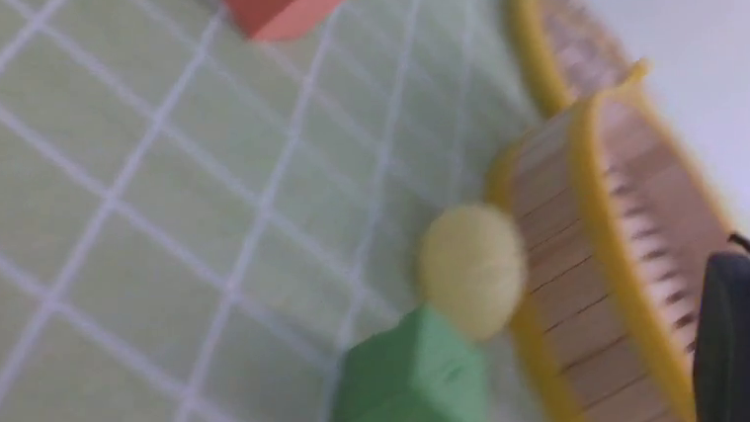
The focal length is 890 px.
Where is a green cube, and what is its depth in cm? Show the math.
Location: (413, 374)
Endpoints: (343, 372), (484, 372)
Size in pixels = 484 - 343 = 141 px
True size ≈ 4.8 cm
Distance from the camera = focal length * true size / size in pixels = 890 * 4.8 / 141 = 30.3 cm
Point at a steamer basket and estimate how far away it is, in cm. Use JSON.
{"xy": [597, 184], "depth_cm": 41.3}
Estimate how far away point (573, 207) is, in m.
0.414
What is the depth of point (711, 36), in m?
0.839
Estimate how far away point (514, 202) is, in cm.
44.1
